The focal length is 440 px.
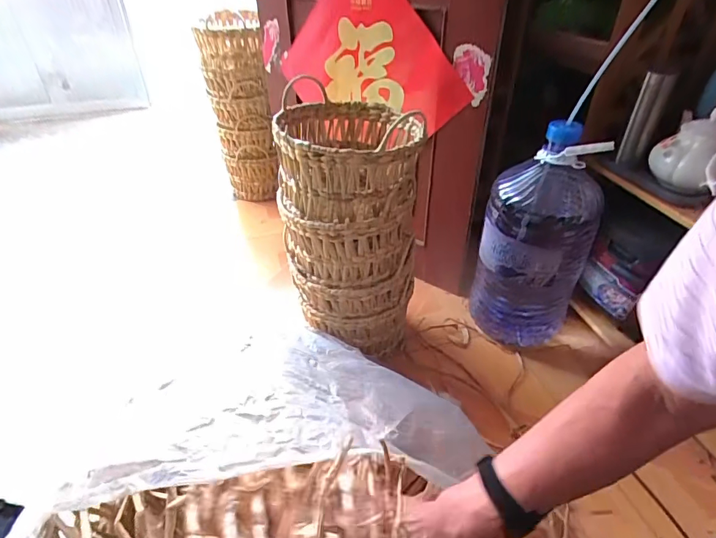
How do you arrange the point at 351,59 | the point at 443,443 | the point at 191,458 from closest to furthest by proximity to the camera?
the point at 191,458 → the point at 443,443 → the point at 351,59

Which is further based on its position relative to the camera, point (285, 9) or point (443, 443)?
point (285, 9)

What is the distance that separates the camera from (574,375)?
93.8cm

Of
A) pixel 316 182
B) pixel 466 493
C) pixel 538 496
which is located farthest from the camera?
pixel 316 182

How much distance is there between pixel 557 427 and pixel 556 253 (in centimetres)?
50.9

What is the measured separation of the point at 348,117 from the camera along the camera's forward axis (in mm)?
882

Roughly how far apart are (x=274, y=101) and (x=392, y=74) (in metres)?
0.52

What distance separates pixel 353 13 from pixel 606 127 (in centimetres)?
57.7

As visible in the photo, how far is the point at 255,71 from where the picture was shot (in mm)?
1351

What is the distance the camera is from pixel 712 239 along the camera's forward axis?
10.58 inches

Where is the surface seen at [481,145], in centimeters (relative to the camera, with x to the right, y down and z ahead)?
(29.0, -28.9, 103.6)

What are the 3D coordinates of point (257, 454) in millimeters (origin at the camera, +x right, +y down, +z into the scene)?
(-116, 215, 512)

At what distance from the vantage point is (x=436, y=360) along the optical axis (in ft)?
3.30

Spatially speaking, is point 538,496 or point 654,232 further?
point 654,232

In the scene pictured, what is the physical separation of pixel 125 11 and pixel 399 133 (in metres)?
1.94

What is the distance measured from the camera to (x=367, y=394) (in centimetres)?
71.5

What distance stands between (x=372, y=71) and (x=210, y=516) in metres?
0.92

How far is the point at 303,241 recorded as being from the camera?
0.80 meters

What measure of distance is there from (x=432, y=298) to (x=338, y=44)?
0.67m

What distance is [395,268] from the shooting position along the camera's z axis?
855 mm

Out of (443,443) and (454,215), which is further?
(454,215)

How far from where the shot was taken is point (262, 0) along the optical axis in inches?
41.81

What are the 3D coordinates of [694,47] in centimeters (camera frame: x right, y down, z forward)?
(70.5, -46.4, 92.8)
